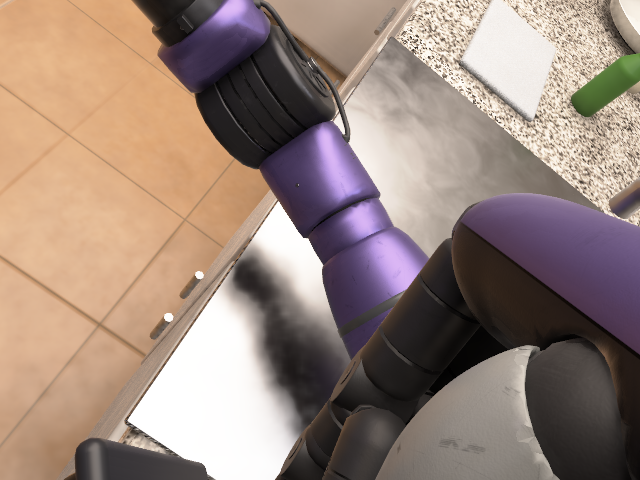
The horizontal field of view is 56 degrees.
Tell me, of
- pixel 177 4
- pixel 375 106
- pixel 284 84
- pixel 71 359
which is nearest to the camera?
pixel 177 4

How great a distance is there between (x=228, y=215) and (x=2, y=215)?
0.61 m

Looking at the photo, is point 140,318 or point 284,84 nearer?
point 284,84

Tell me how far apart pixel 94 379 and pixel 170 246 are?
1.378 ft

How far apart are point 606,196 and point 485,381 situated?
45.79 inches

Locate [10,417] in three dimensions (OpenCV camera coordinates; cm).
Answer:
(-68.2, 39.1, 133.8)

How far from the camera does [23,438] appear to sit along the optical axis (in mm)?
1332

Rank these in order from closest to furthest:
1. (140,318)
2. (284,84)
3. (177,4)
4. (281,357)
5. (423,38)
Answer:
(177,4)
(284,84)
(281,357)
(423,38)
(140,318)

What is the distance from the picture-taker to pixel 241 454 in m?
0.61

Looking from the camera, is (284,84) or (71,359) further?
(71,359)

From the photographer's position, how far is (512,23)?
126.0 cm

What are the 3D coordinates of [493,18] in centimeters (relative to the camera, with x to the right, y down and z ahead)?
(35.2, -44.9, 123.2)

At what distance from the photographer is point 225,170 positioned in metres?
1.91

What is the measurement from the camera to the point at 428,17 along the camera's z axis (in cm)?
114.6

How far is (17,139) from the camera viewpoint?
162.8 centimetres

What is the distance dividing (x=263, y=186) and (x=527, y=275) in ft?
5.98

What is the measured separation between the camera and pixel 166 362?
618 mm

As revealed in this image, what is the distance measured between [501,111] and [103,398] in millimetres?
1099

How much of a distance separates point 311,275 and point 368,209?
0.16m

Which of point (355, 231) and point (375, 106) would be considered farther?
point (375, 106)

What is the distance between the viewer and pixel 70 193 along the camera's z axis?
1632 millimetres

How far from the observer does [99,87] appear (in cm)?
182.3

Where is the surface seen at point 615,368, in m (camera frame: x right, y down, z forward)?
(0.055, 0.024, 0.114)
